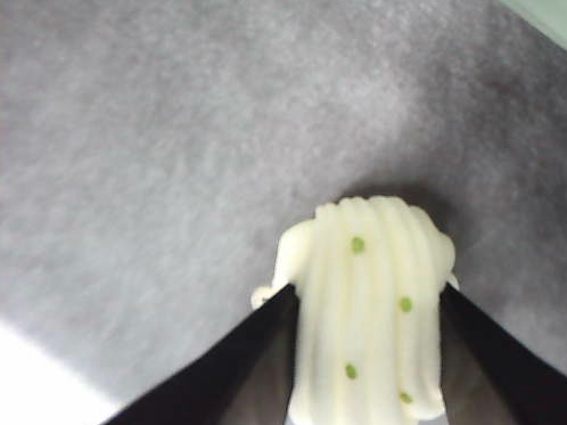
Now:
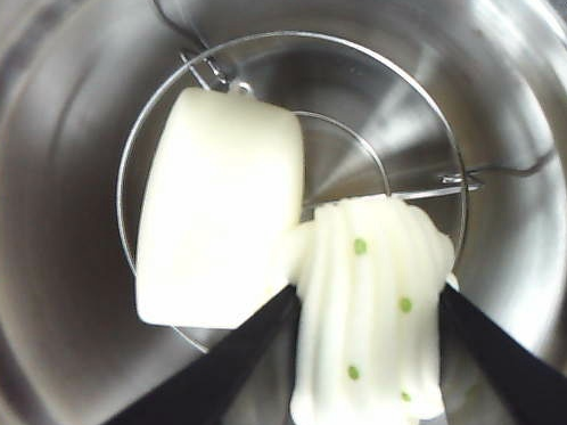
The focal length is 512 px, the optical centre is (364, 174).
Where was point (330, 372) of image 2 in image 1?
moved
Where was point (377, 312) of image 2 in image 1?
moved
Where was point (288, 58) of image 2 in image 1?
out of view
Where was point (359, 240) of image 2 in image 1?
moved
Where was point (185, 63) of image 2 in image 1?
out of view
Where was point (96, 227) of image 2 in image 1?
out of view
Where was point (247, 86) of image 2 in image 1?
out of view
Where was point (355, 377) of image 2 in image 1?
moved
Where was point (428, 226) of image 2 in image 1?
moved
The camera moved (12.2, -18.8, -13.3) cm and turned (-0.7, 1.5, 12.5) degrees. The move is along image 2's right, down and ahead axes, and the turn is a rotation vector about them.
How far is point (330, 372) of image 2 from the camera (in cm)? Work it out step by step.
Same point in image 1: it moved, so can't triangulate
Depth by eye ~ 10.4 cm
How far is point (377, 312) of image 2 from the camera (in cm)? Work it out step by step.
Same point in image 1: it moved, so can't triangulate
Depth by eye ~ 10.7 cm
